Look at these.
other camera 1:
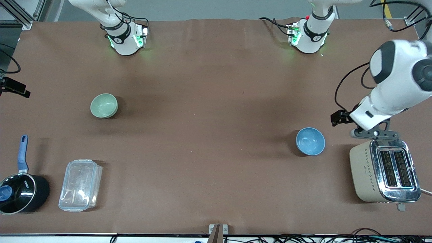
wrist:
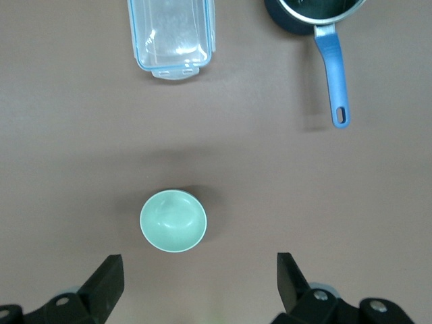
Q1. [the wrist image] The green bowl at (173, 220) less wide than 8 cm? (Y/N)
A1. N

